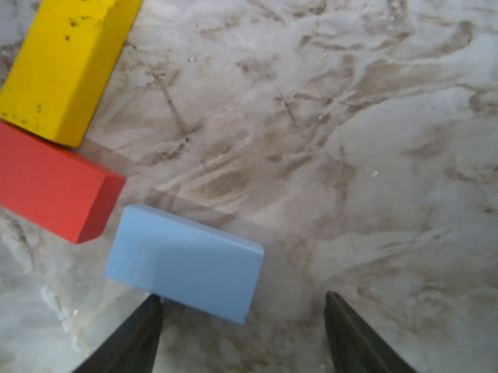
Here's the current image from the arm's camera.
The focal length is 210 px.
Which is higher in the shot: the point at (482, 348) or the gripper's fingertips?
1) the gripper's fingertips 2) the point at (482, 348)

1) the gripper's fingertips

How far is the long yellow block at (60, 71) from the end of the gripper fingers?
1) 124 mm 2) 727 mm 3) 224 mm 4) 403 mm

1) 124 mm

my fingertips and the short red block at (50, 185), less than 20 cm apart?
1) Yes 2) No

1) Yes

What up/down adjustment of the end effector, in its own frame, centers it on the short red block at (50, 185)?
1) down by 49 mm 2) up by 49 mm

2) up by 49 mm

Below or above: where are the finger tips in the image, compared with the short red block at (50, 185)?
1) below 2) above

1) below

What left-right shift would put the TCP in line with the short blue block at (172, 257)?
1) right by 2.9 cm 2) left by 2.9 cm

2) left by 2.9 cm

